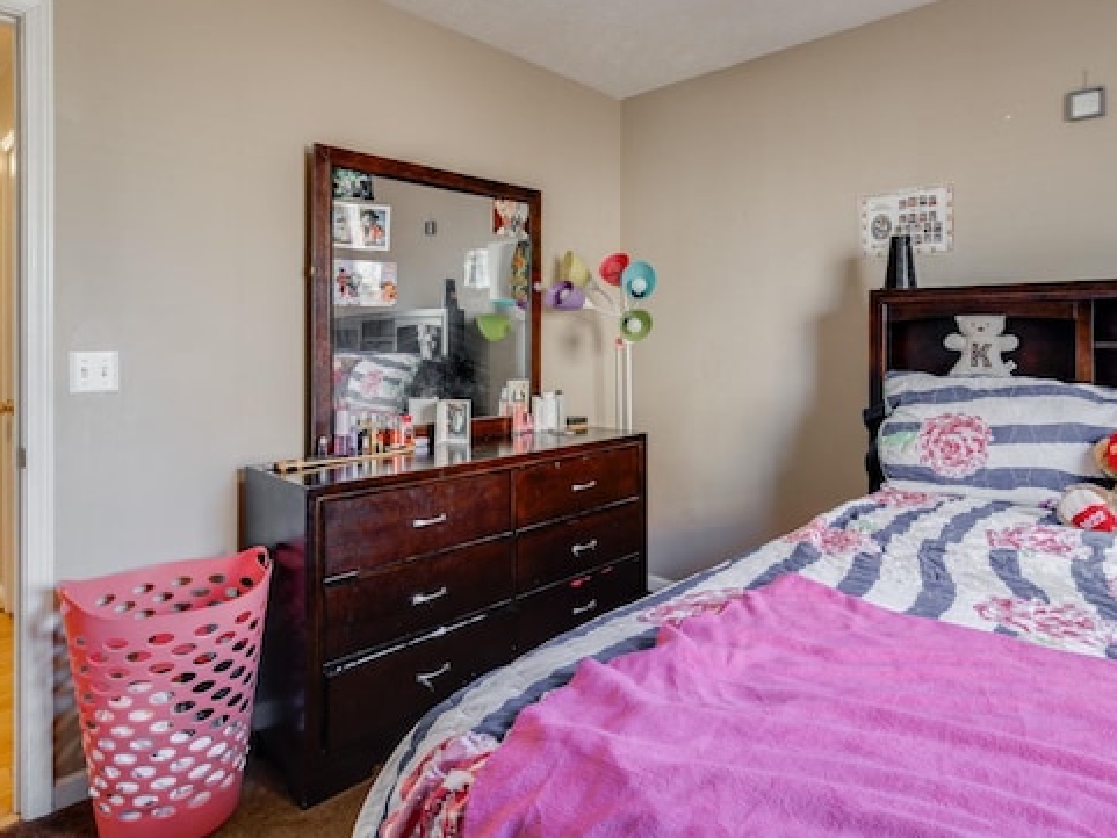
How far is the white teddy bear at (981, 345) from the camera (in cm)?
235.7
